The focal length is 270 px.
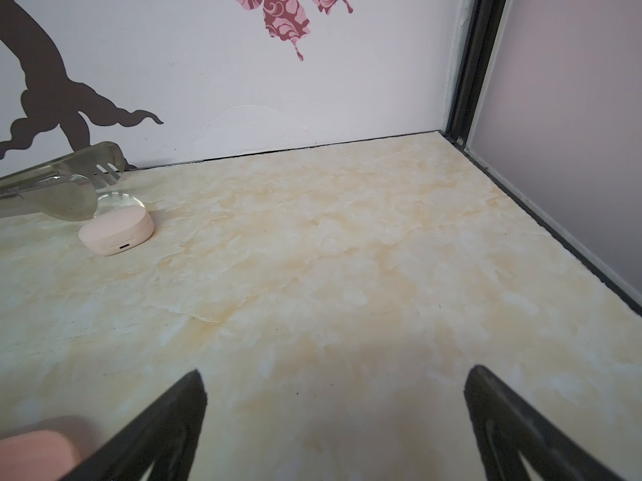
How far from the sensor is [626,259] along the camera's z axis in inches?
10.01

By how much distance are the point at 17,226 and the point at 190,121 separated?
23.8 cm

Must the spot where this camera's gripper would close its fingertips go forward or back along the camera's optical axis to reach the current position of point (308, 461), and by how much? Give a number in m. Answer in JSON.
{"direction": "forward", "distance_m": 0.059}

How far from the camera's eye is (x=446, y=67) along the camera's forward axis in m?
0.42

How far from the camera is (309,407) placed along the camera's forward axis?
0.17 metres

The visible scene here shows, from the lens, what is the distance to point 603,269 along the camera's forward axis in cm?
27.4

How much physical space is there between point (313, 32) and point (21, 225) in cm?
43.4

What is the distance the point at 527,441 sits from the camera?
66 mm

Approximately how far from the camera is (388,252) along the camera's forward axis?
25.6 centimetres

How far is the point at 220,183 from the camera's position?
36.8cm

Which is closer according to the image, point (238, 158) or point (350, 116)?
point (238, 158)

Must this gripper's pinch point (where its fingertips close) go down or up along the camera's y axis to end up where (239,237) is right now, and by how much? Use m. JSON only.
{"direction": "up", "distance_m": 0.050}

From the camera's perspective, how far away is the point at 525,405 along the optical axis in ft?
0.23

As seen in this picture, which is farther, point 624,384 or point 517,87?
point 517,87

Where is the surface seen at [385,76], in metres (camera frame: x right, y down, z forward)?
(0.105, -0.249, 0.421)

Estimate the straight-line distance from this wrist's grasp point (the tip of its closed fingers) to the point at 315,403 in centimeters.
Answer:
9.3

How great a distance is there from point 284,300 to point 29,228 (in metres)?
0.33

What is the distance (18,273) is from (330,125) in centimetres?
41.5

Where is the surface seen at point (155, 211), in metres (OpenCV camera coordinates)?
(-0.198, -0.034, 0.334)

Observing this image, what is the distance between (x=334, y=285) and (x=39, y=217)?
374 mm

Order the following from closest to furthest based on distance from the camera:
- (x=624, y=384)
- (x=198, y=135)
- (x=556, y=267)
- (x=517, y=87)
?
(x=624, y=384), (x=556, y=267), (x=517, y=87), (x=198, y=135)

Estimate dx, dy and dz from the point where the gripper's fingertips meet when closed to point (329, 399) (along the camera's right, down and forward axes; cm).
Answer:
(0.2, 4.7, 7.9)

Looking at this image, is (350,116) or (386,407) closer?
(386,407)

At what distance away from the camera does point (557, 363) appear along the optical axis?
0.17m

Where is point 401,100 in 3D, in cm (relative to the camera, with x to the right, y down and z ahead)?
(13.7, -22.4, 44.3)

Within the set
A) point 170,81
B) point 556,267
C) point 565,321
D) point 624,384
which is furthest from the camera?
point 170,81

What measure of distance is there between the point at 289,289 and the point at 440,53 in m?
0.42
